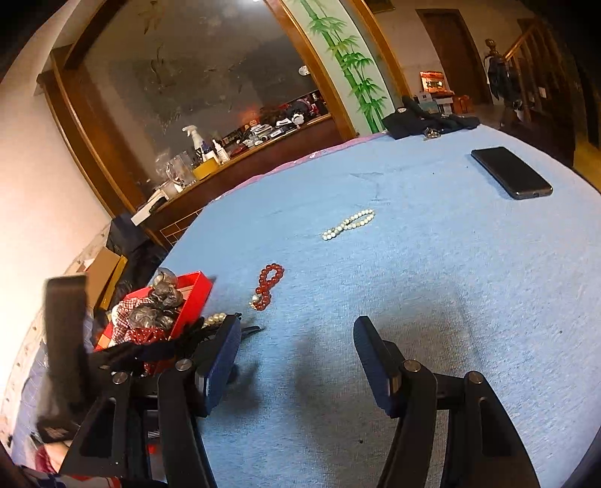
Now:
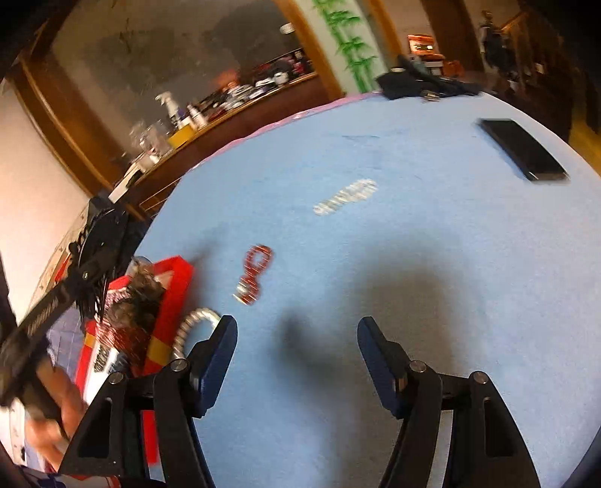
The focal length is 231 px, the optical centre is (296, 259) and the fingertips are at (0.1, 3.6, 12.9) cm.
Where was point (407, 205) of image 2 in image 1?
[402, 229]
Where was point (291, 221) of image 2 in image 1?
[301, 245]
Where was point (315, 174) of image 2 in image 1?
[324, 206]
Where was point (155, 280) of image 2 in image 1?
[176, 290]
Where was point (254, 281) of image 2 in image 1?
[267, 292]
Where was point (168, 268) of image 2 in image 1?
[189, 284]
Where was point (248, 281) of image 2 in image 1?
[262, 292]
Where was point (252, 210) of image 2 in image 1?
[266, 236]
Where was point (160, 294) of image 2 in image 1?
[180, 303]
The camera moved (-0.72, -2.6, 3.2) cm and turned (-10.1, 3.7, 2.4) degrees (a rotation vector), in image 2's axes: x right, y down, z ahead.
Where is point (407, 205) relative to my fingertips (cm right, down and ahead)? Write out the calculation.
Same point in image 1: (402, 229)
Lens distortion: too large to triangulate
Estimated depth ≈ 20.2 cm
Right of the camera ≈ 10.8 cm
Down from the camera ≈ -5.3 cm
From the fingertips = (right, down, depth) − fingertips = (10.8, -5.3, 20.2) − (0.1, 3.6, 12.9) = (10.7, -8.9, 7.3) cm
Between the fingers? no
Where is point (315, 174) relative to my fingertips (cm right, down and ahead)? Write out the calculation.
Same point in image 1: (324, 206)
Lens distortion: too large to triangulate
Estimated depth ≈ 30.2 cm
Right of the camera ≈ 2.6 cm
Down from the camera ≈ -11.6 cm
From the fingertips = (right, down, depth) − fingertips = (2.6, -11.6, 30.2) − (0.1, 3.6, 12.9) = (2.5, -15.2, 17.3) cm
Between the fingers? no
